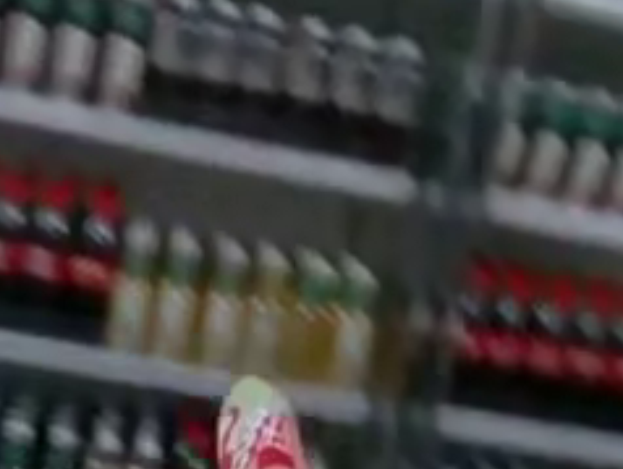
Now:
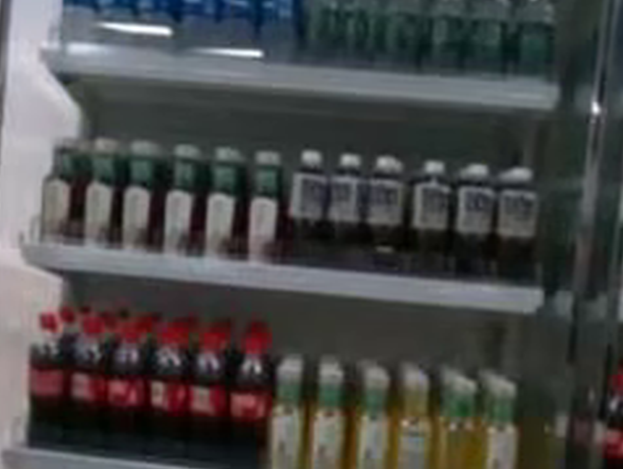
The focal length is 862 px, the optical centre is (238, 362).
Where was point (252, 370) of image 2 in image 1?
[100, 235]
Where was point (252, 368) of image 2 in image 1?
[100, 232]
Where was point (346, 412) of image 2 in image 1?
[198, 289]
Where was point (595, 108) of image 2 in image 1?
out of view
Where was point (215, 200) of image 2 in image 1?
[71, 34]
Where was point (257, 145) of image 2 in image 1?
out of view
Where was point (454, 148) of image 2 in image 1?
[339, 9]
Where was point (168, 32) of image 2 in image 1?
out of view
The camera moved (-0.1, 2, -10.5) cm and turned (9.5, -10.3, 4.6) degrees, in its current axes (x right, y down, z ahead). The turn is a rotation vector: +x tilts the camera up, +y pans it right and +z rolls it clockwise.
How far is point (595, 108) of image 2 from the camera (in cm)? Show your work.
Same point in image 1: out of view, so can't triangulate
Depth by eye ≈ 129.2 cm
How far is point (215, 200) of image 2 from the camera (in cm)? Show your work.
Same point in image 1: (71, 34)
Lens distortion: small
With the camera's turn undone = (71, 34) rotated by (-9.5, 10.3, -4.6) degrees = (214, 201)
Disparity in x = 214 − 215 = -1 px, too small to triangulate
Depth by eye ≈ 145.4 cm
